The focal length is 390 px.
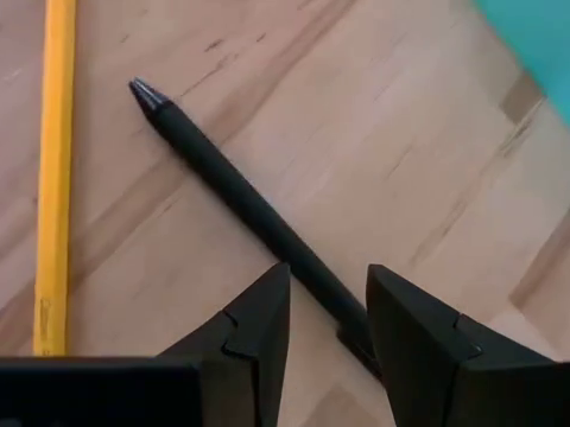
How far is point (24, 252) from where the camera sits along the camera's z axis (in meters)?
0.109

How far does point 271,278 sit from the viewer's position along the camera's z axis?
9.3 cm

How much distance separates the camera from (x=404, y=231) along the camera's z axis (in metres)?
0.140

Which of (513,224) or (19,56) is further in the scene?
(513,224)

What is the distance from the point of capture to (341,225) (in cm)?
13.3

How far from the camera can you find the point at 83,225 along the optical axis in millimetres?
113

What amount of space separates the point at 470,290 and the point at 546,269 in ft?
0.131

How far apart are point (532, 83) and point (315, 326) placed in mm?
136

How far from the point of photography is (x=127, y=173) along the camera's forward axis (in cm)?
11.7

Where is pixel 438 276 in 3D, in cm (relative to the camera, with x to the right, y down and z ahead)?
(5.8, 2.4, 14.3)

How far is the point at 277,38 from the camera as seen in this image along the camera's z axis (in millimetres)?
131

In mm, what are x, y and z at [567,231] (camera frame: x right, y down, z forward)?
(122, 8, 160)

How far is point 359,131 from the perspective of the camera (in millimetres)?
137

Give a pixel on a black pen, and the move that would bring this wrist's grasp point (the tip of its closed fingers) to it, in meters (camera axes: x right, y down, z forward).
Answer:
[238, 195], offset (-0.029, -0.026, 0.011)

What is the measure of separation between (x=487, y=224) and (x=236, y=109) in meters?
0.106

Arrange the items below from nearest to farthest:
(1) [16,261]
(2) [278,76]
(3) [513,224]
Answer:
(1) [16,261]
(2) [278,76]
(3) [513,224]

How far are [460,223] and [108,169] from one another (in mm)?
125

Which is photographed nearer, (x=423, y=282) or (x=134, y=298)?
(x=134, y=298)
